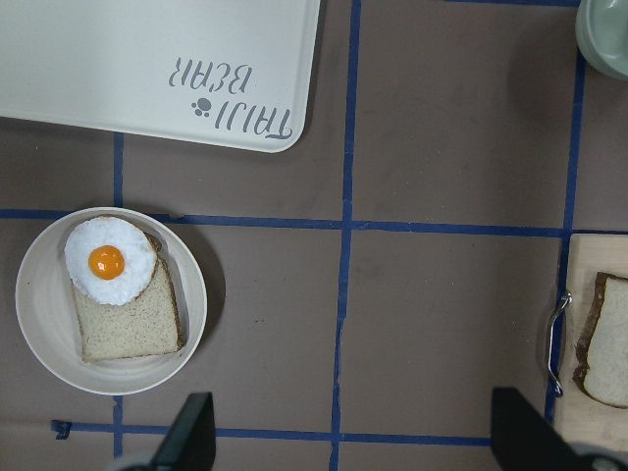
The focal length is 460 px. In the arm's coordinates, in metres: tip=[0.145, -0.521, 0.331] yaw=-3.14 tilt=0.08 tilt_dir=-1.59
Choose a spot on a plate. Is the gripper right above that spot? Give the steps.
Plate: pixel (44, 301)
Going straight down, the gripper lands at: (328, 278)
Gap right in the picture ≈ -0.305 m
Gap up in the picture ≈ -0.017 m
Picture right, in the arm's axes = (cos(yaw), sin(yaw)) = (cos(-3.14), sin(-3.14)) = (-1.000, -0.002)
Picture up, in the arm's axes = (-sin(yaw), cos(yaw)) = (0.002, -1.000)
Move = gap right * picture right + gap up * picture up = -0.305 * (-1.000, -0.002) + (-0.017) * (0.002, -1.000) = (0.305, 0.018) m
New position = tip + move = (0.145, -0.521) + (0.305, 0.018) = (0.450, -0.503) m
Length of the move = sqrt(0.305^2 + 0.018^2) = 0.306 m
Lined up (within 0.02 m)? 0.306 >= 0.02, so no
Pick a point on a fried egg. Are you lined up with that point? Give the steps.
Fried egg: pixel (110, 254)
Going straight down, the gripper lands at: (328, 278)
Gap right in the picture ≈ -0.222 m
Gap up in the picture ≈ 0.033 m
Picture right, in the arm's axes = (cos(yaw), sin(yaw)) = (cos(-3.14), sin(-3.14)) = (-1.000, -0.002)
Picture up, in the arm's axes = (-sin(yaw), cos(yaw)) = (0.002, -1.000)
Move = gap right * picture right + gap up * picture up = -0.222 * (-1.000, -0.002) + 0.033 * (0.002, -1.000) = (0.222, -0.033) m
New position = tip + move = (0.145, -0.521) + (0.222, -0.033) = (0.367, -0.554) m
Length of the move = sqrt(0.222^2 + (-0.033)^2) = 0.224 m
Lined up (within 0.02 m)? 0.224 >= 0.02, so no
